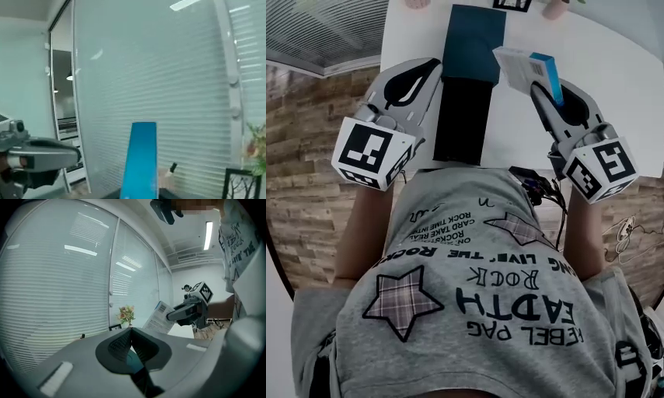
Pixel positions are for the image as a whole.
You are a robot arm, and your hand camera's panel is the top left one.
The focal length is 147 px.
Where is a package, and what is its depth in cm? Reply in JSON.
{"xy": [139, 191], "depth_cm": 9.0}
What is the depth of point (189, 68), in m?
0.50
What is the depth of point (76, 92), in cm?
108.1
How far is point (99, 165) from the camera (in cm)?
100.9
